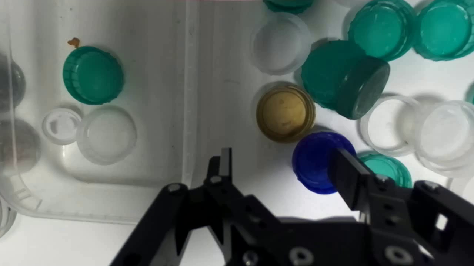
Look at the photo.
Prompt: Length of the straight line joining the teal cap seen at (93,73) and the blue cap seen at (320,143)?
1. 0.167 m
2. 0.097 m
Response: 1

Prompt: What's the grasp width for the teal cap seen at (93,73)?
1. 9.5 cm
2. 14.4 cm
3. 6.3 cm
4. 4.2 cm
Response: 4

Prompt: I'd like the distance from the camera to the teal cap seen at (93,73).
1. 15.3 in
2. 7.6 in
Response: 2

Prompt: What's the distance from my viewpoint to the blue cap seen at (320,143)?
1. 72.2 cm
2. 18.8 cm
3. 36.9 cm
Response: 2

